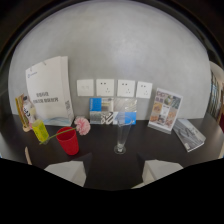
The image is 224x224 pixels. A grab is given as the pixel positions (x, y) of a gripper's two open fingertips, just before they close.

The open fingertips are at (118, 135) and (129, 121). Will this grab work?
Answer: Yes

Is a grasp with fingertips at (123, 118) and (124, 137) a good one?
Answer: Yes

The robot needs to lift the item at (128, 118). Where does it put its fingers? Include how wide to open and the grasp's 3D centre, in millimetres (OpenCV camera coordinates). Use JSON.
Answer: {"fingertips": [[109, 125], [137, 128]], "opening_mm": 85, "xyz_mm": [35, 45, 260]}

